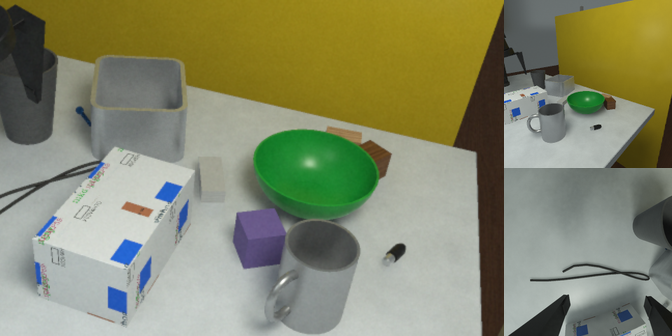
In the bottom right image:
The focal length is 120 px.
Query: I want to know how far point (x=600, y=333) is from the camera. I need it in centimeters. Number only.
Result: 19.6
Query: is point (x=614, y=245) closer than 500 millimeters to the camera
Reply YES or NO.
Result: YES
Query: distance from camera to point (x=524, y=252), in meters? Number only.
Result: 0.224
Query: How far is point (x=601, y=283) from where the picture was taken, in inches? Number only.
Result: 9.7
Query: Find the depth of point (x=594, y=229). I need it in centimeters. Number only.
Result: 22.8
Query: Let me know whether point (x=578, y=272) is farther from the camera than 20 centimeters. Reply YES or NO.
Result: YES
